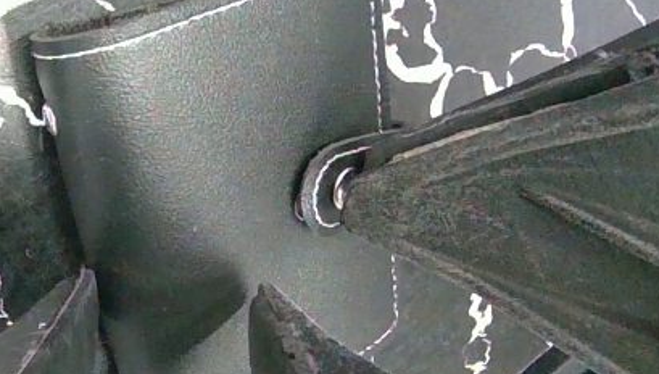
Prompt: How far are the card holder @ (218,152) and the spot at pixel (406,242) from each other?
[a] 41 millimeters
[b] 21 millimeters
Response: [a] 41 millimeters

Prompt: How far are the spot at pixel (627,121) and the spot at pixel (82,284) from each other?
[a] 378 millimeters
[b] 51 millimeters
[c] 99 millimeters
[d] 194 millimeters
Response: [c] 99 millimeters

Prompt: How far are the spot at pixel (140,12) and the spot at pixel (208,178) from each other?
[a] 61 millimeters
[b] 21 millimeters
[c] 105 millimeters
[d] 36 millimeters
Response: [d] 36 millimeters

